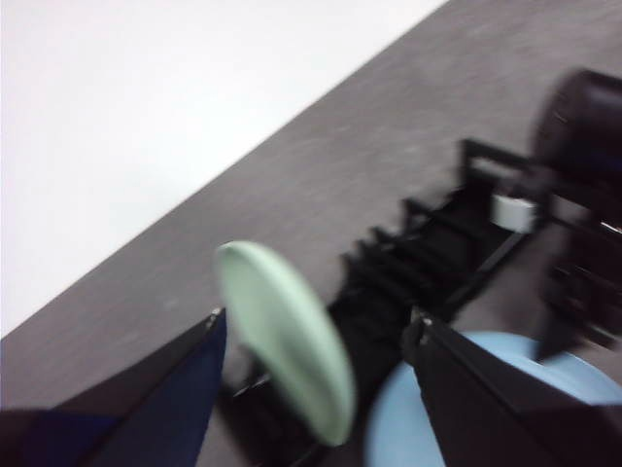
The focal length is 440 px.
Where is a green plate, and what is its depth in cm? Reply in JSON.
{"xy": [284, 347], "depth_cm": 45.7}
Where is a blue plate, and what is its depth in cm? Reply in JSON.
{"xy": [567, 372], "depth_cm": 32.0}
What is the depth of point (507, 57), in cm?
75.7
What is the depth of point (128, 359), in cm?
59.6
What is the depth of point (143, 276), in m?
0.704
